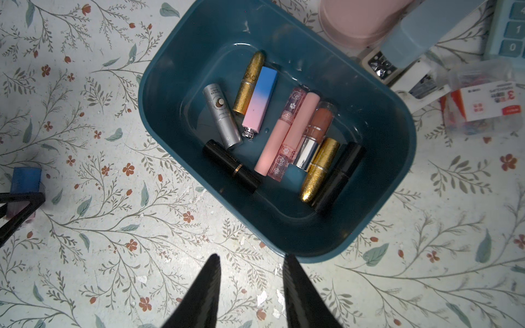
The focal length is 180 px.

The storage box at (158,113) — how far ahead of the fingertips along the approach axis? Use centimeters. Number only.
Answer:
14.9
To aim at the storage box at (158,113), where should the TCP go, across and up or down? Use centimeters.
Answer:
11.3 left, then 3.9 up
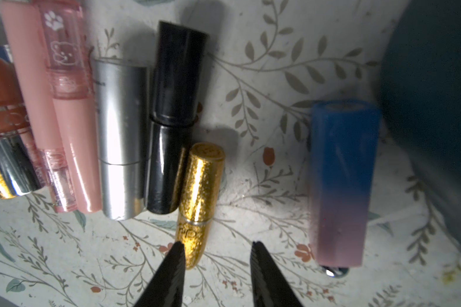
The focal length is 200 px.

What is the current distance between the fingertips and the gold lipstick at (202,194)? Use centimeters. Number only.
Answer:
2.9
